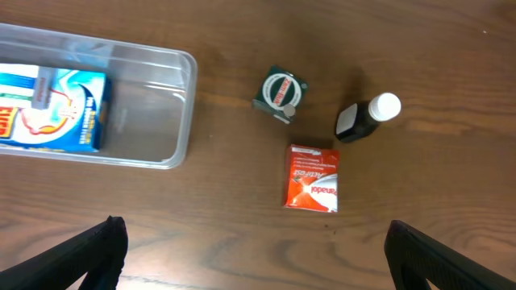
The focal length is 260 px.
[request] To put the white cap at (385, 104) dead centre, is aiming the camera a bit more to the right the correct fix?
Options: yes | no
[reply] yes
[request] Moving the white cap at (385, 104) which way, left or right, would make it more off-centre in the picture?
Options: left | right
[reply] right
